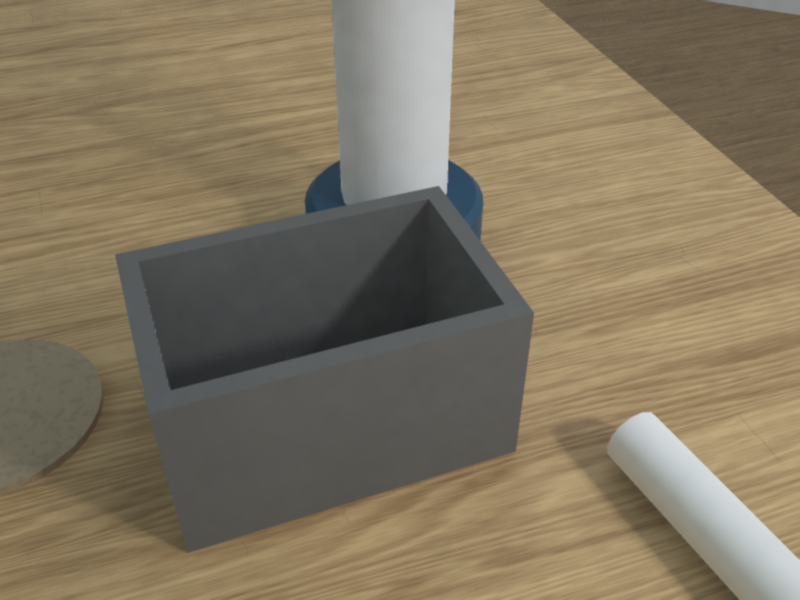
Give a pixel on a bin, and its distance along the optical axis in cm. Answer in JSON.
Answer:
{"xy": [334, 398], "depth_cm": 30.4}

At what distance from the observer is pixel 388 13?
1.190ft

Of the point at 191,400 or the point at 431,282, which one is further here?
the point at 431,282

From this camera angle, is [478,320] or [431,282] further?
[431,282]

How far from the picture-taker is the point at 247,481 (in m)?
0.315

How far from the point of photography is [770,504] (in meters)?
0.344

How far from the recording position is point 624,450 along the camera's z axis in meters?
0.341

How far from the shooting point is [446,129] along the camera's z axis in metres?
0.420

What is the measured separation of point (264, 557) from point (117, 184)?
11.14 inches

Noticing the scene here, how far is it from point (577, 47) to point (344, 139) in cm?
32.0

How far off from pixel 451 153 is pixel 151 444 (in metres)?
0.274

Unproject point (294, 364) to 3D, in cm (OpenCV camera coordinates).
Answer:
(-3.6, 2.2, 29.4)

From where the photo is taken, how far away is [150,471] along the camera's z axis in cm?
35.7

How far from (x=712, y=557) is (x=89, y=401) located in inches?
10.36

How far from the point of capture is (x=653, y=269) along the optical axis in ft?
1.503

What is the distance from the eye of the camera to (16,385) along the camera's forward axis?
38.9 centimetres

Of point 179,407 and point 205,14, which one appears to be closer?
point 179,407

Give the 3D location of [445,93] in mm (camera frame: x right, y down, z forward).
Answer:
(21, -96, 402)
